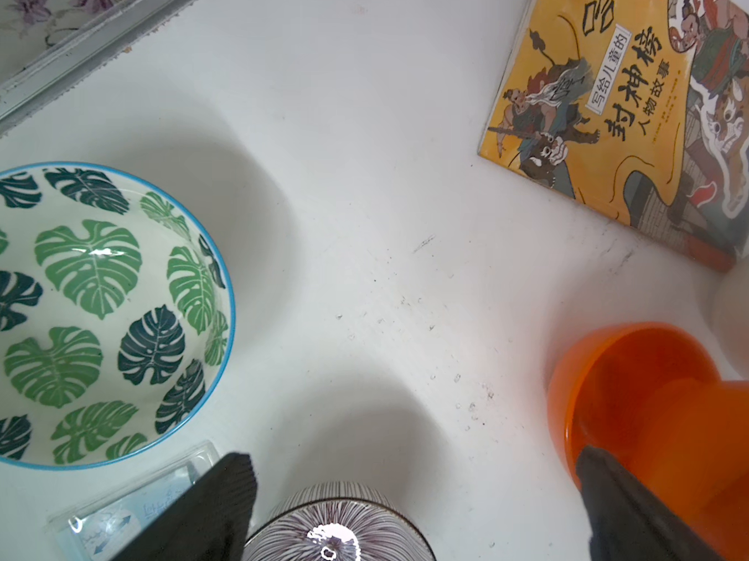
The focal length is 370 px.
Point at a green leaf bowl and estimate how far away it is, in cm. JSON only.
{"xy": [60, 315], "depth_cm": 19.1}
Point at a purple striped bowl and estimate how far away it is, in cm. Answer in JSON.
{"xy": [335, 544], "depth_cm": 22.3}
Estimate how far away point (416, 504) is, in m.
0.247
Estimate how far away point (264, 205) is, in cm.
22.4
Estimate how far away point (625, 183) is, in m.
0.272
